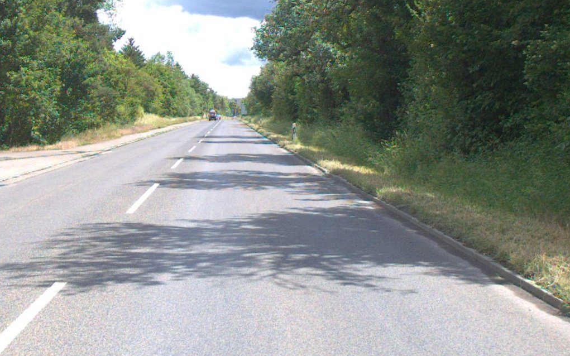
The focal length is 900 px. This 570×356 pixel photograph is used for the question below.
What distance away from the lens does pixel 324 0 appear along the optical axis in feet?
106

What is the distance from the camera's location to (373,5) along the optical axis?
3068 centimetres

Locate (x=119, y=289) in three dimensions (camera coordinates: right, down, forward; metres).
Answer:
(-1.45, 0.94, 7.96)

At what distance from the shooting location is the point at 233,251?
10190 millimetres

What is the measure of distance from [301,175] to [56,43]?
25897 mm

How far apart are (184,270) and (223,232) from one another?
2674 millimetres

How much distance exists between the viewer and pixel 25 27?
41226mm

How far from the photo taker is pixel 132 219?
13303 mm

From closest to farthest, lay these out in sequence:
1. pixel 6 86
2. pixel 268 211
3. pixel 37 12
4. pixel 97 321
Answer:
pixel 97 321, pixel 268 211, pixel 6 86, pixel 37 12

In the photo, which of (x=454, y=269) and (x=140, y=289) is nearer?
(x=140, y=289)

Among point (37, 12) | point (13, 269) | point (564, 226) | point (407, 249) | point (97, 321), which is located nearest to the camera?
point (97, 321)

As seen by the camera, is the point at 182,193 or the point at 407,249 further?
the point at 182,193

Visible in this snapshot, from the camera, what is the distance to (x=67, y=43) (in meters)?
45.0

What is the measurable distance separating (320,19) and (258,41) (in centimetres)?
2908

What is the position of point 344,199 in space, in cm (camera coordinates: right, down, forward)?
(109, 38, 1682)

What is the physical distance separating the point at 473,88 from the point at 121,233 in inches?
483

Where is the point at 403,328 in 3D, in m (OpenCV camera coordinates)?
(0.85, 1.03, 6.61)

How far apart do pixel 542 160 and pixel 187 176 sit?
348 inches

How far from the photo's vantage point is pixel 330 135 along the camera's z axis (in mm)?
43855

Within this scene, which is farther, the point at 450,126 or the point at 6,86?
the point at 6,86

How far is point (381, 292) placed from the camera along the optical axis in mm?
8025

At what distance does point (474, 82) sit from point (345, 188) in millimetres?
4950

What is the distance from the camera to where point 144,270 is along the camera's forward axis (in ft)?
29.5
